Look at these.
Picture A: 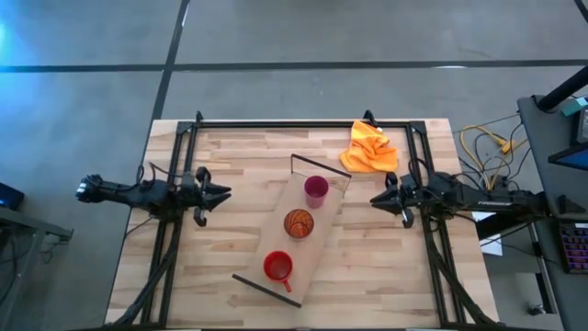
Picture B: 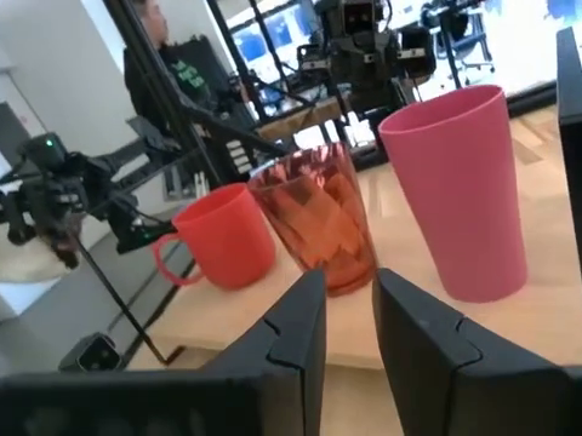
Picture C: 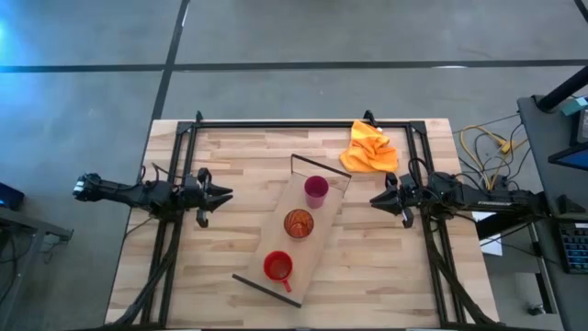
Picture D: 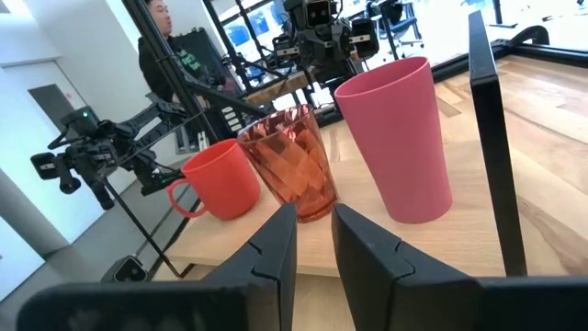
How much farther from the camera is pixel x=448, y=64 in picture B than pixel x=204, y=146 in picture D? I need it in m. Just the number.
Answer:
3.428
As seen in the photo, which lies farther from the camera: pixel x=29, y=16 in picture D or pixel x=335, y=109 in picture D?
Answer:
pixel x=29, y=16 in picture D
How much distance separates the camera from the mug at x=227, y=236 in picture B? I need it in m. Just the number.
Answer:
0.402
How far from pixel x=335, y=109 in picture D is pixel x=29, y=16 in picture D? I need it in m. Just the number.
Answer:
4.475
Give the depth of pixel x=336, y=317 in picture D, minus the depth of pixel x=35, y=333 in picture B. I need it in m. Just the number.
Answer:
-2.750
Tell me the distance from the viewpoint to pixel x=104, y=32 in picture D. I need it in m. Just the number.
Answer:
3.417
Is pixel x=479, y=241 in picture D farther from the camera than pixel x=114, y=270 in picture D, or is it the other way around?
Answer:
pixel x=114, y=270 in picture D
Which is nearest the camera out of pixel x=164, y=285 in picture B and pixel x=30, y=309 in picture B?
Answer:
pixel x=164, y=285 in picture B
